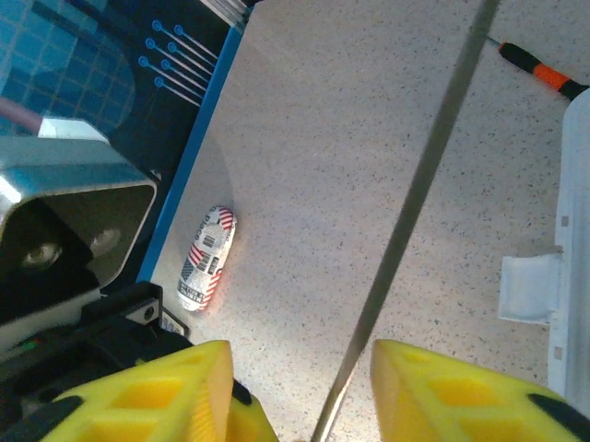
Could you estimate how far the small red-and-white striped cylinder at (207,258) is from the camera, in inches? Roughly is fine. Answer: Roughly 21 in
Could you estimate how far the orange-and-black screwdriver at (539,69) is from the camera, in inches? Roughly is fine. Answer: Roughly 12 in
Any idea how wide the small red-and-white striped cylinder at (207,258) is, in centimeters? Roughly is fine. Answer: Roughly 6 cm
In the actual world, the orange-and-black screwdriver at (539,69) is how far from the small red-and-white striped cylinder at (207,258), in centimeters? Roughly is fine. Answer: Roughly 45 cm
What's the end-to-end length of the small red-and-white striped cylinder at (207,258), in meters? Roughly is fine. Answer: Roughly 0.16 m
